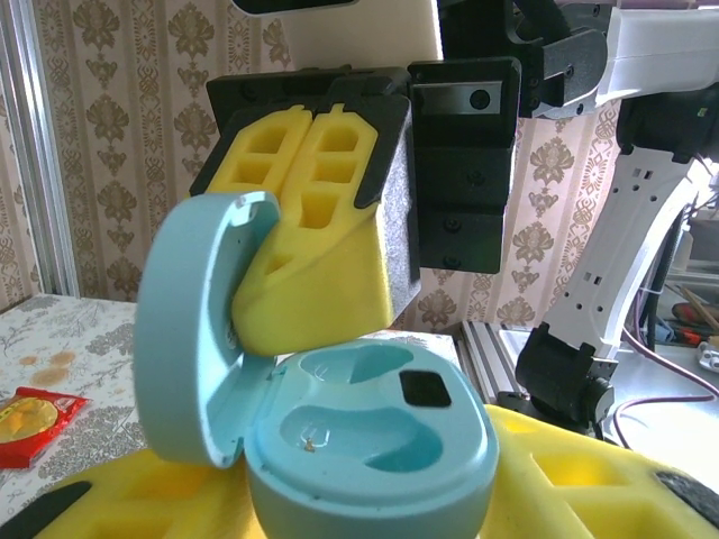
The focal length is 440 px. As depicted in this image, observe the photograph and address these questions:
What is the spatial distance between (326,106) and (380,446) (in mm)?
87

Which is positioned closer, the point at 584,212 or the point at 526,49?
the point at 526,49

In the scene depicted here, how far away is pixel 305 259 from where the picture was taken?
88mm

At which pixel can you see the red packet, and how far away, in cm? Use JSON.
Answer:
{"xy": [34, 418], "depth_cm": 44.9}

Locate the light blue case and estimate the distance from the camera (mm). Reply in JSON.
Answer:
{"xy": [371, 444], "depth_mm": 73}

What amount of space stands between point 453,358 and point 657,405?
285 mm

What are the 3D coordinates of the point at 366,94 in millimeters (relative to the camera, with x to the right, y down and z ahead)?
(1, -47, 117)

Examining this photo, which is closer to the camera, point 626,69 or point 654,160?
point 626,69

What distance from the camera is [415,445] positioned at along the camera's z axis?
0.07 m

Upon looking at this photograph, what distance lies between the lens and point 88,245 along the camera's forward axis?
2.522 feet

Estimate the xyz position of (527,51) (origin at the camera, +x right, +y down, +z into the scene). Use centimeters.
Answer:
(7.5, -10.0, 19.7)

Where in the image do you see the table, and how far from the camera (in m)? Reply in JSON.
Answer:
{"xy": [79, 331], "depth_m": 0.640}

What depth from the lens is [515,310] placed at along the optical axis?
0.77 m

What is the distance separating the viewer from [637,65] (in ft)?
0.96

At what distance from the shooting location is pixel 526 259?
0.74 metres

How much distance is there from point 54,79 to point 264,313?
80.6cm

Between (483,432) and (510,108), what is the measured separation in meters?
0.10

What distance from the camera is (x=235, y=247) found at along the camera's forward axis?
84 millimetres

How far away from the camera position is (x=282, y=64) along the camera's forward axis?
2.133 feet

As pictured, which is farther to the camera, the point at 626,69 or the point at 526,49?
the point at 626,69
